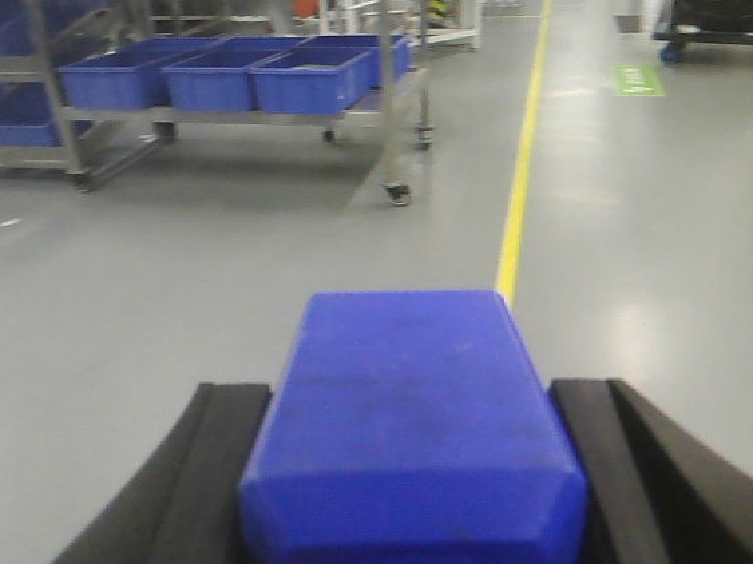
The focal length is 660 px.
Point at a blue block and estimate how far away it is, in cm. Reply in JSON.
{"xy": [412, 464], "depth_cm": 8.1}
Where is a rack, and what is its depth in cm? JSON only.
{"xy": [385, 106], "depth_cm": 243.0}
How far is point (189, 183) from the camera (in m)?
2.94
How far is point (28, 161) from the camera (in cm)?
287.9
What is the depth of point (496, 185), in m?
2.74
